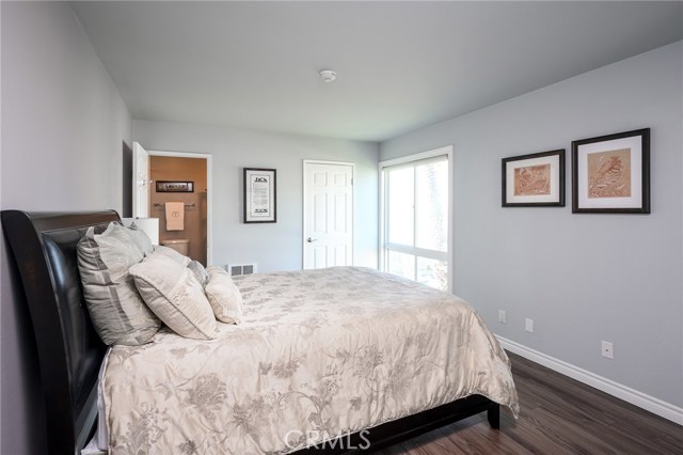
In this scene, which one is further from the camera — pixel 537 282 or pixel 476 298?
pixel 476 298

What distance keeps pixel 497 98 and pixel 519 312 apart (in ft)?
6.89

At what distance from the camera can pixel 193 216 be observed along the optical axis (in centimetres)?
605

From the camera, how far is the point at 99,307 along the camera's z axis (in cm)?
136

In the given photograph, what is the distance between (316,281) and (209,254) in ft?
7.23

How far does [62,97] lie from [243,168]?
9.64ft

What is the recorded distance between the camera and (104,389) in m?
1.30

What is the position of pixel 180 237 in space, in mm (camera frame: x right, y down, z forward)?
(-2828, 179, 5965)

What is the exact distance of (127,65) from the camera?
256 centimetres

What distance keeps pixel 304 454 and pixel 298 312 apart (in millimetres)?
687

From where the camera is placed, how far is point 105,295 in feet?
4.43

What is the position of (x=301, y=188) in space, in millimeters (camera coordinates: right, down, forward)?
(-584, -568, 4941)

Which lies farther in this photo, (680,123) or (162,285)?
(680,123)

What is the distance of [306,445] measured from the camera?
1604 millimetres

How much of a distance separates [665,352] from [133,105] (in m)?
4.97

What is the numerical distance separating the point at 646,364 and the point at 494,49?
8.04ft

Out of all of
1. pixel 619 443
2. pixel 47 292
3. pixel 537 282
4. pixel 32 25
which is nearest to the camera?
pixel 47 292

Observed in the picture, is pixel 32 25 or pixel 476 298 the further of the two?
pixel 476 298

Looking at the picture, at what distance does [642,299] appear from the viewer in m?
2.42

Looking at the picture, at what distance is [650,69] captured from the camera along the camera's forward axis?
2354mm

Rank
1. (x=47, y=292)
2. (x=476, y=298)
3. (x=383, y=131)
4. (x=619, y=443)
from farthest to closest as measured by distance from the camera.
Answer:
(x=383, y=131), (x=476, y=298), (x=619, y=443), (x=47, y=292)

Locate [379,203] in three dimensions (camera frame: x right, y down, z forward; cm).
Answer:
(62, -39, 552)

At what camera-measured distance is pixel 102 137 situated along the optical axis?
96.3 inches
